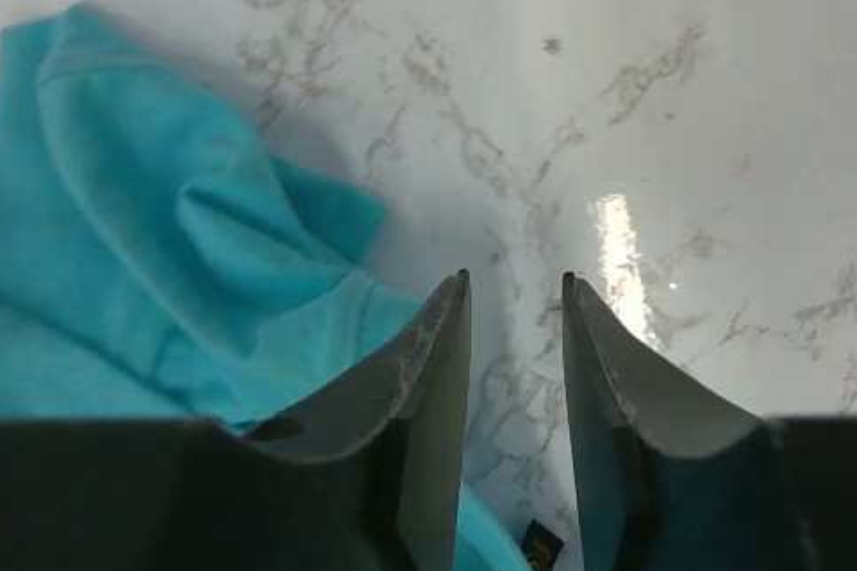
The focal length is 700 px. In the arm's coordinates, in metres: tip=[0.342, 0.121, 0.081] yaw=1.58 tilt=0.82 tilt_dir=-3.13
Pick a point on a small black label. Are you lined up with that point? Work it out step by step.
Small black label: pixel (540, 543)
Where the gripper would land, going straight down: (517, 255)
Gap right in the picture ≈ 0.006 m
Gap up in the picture ≈ -0.094 m
Picture right, in the arm's axes = (cos(yaw), sin(yaw)) = (cos(1.58), sin(1.58)) = (-0.009, 1.000)
Picture up, in the arm's axes = (-sin(yaw), cos(yaw)) = (-1.000, -0.009)
Move = gap right × picture right + gap up × picture up = 0.006 × (-0.009, 1.000) + (-0.094) × (-1.000, -0.009) = (0.094, 0.007) m
New position = tip + move = (0.342, 0.121) + (0.094, 0.007) = (0.436, 0.128) m
Length of the move = √(0.094² + 0.007²) = 0.094 m
Lined up (within 0.02 m)? 0.094 ≥ 0.02, so no
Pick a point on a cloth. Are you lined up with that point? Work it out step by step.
Cloth: pixel (156, 268)
Where the gripper would land, going straight down: (517, 255)
Gap right in the picture ≈ -0.092 m
Gap up in the picture ≈ 0.003 m
Picture right, in the arm's axes = (cos(yaw), sin(yaw)) = (cos(1.58), sin(1.58)) = (-0.009, 1.000)
Picture up, in the arm's axes = (-sin(yaw), cos(yaw)) = (-1.000, -0.009)
Move = gap right × picture right + gap up × picture up = -0.092 × (-0.009, 1.000) + 0.003 × (-1.000, -0.009) = (-0.002, -0.092) m
New position = tip + move = (0.342, 0.121) + (-0.002, -0.092) = (0.340, 0.029) m
Length of the move = √((-0.002)² + (-0.092)²) = 0.092 m
Lined up (within 0.02 m)? 0.092 ≥ 0.02, so no
